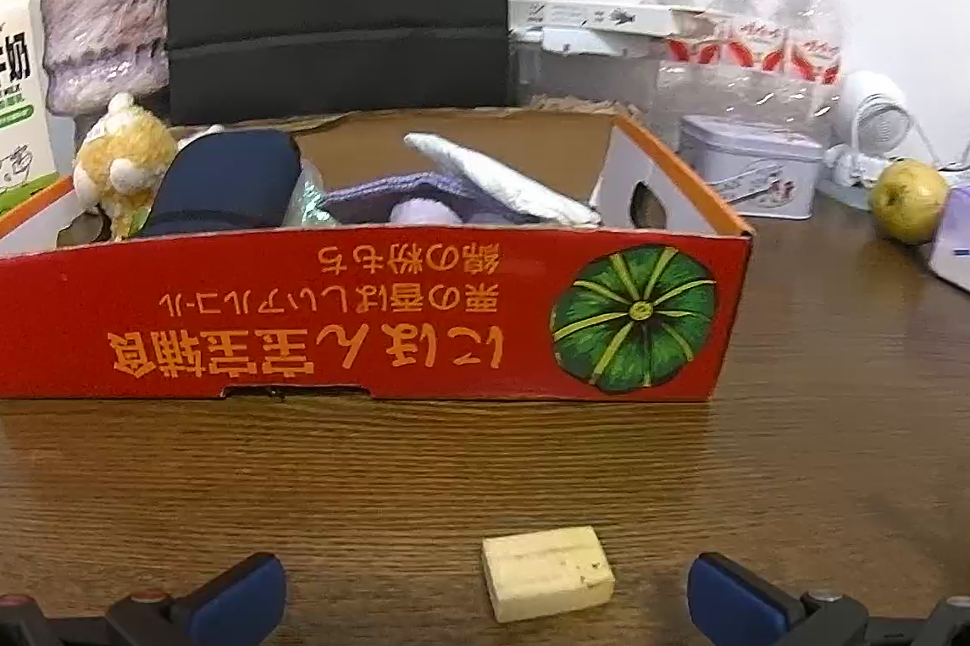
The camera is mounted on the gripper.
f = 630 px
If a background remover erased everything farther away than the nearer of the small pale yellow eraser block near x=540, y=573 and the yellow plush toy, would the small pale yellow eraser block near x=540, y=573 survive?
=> Yes
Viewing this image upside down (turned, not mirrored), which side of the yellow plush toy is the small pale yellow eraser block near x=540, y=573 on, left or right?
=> Left
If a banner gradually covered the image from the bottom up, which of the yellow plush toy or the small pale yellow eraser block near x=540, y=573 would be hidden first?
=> The small pale yellow eraser block
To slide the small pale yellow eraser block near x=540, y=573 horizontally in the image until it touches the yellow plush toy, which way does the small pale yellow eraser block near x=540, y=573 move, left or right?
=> Left
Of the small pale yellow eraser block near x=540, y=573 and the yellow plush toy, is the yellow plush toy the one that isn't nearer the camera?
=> Yes
